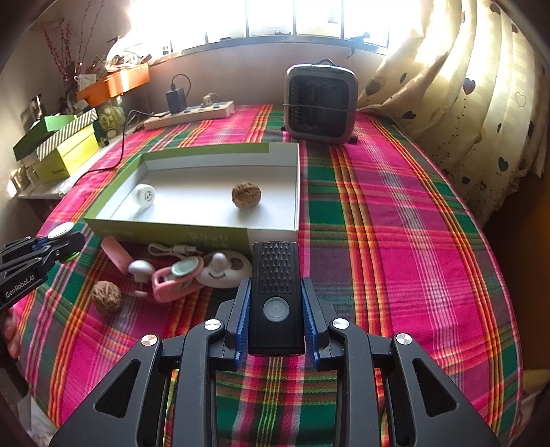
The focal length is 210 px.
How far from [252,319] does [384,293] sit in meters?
0.114

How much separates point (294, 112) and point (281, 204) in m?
0.179

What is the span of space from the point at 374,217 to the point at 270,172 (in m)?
0.137

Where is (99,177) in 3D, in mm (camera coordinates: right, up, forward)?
(-353, 109, 311)

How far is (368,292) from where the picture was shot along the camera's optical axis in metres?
0.153

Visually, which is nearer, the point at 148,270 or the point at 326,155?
the point at 148,270

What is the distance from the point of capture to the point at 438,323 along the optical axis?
0.405 ft

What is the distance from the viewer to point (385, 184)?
0.821ft

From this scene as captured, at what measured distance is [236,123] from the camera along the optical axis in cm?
41.1

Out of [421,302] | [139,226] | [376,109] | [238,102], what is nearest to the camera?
[421,302]

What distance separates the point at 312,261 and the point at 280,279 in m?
0.074

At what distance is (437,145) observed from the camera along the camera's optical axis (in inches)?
19.31

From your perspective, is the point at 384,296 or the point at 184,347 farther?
the point at 384,296

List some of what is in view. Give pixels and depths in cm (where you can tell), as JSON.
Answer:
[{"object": "small heater", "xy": [320, 105], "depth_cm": 27.6}, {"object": "pink clip", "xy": [175, 280], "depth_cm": 14.2}, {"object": "white smiley disc", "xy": [223, 269], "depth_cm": 14.7}, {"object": "white cable", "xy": [172, 251]}]

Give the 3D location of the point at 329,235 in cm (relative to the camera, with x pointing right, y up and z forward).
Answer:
(5.2, -0.4, 19.3)

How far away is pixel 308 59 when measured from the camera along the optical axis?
450mm

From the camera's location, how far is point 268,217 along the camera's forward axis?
0.208 metres

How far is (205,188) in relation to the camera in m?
0.245
